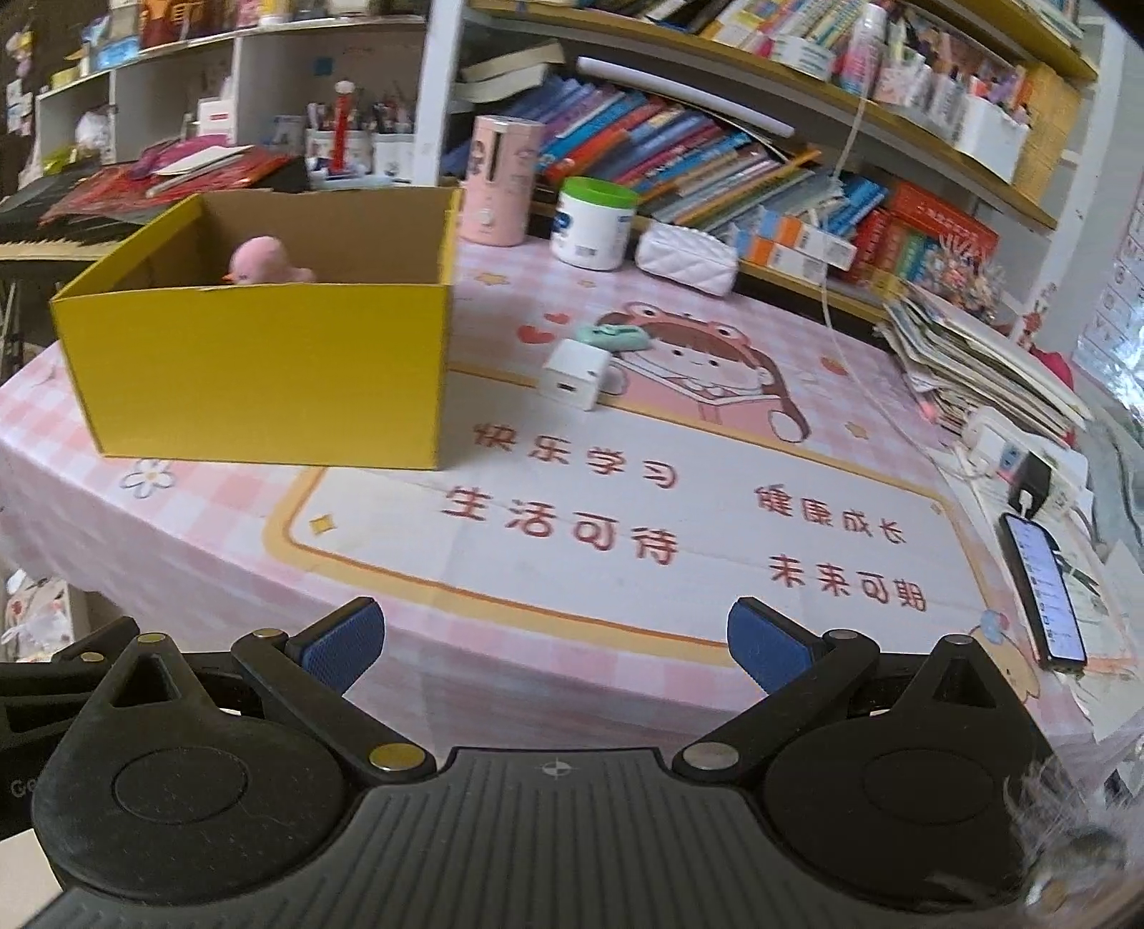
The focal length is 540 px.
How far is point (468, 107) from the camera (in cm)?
62.9
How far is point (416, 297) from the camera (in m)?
0.233
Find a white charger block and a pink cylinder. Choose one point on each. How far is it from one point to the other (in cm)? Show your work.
White charger block: pixel (576, 374), depth ~ 37.5 cm
Pink cylinder: pixel (497, 179), depth ~ 55.7 cm
Gap across the image ~ 28.7 cm
Depth gap = 55.7 - 37.5 = 18.2 cm
Distance = sqrt(gap across the image**2 + depth gap**2) = sqrt(28.7**2 + 18.2**2) = 34.0 cm
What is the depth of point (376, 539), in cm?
26.8
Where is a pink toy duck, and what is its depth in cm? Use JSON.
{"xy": [262, 261], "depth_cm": 33.4}
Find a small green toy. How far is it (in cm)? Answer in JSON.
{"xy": [617, 336], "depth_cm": 45.5}
